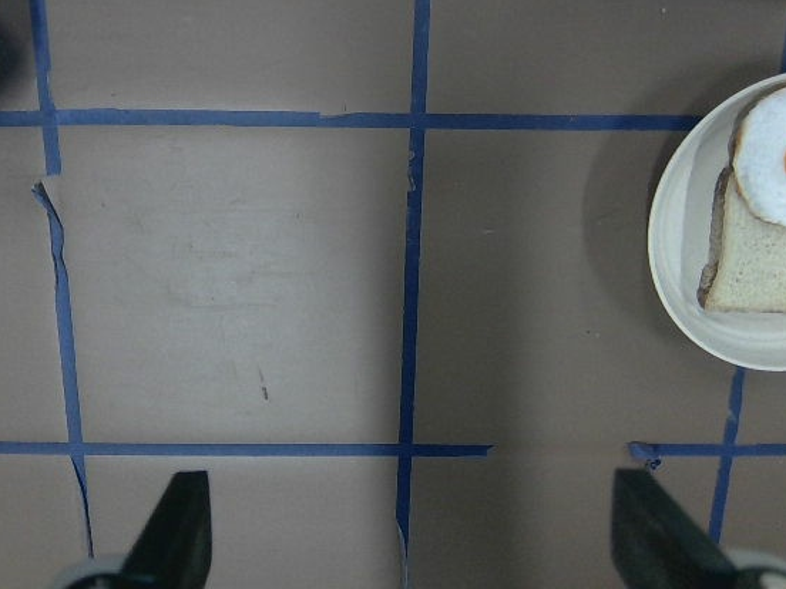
the bread slice side-to-side offset from the jaws: 10 in to the right
the plate @ column 756, row 340 side-to-side offset from the jaws: 10 in to the right
axial distance tip to the plate @ column 756, row 340: 12 in
Cam-frame fingertip up/down to face the bread slice: up
camera range to the bread slice: 17 in
